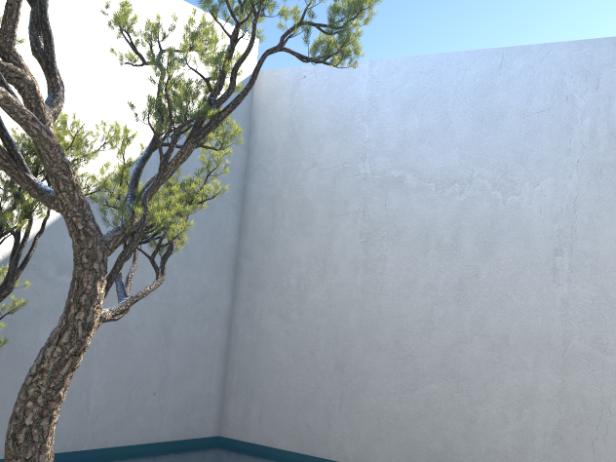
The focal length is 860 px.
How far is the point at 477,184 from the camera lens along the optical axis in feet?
17.7

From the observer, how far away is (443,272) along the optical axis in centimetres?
546

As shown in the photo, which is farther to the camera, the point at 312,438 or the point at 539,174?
the point at 312,438

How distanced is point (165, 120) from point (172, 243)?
1.71 feet

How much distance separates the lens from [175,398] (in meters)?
5.98

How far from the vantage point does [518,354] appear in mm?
5104

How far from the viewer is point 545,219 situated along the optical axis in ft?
16.8

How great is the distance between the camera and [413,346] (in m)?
5.52

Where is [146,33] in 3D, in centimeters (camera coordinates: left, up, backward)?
(69, 85, -378)

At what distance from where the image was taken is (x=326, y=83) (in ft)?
20.3

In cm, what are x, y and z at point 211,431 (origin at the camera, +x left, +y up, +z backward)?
(71, -147, -628)

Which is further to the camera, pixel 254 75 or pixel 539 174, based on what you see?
pixel 539 174

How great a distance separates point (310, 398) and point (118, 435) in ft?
4.28

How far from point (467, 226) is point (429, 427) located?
1.29 m

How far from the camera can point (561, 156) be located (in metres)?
5.11

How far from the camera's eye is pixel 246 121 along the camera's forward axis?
652 centimetres

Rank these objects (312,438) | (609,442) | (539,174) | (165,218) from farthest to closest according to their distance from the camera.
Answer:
(312,438), (539,174), (609,442), (165,218)

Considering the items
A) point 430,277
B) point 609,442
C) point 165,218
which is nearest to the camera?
point 165,218

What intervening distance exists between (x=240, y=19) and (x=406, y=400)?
2975mm

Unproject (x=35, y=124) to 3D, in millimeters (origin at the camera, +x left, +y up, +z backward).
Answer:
(904, 353, -2915)

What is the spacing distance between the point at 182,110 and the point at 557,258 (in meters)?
2.70

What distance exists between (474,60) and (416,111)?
494 mm

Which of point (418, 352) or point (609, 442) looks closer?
point (609, 442)
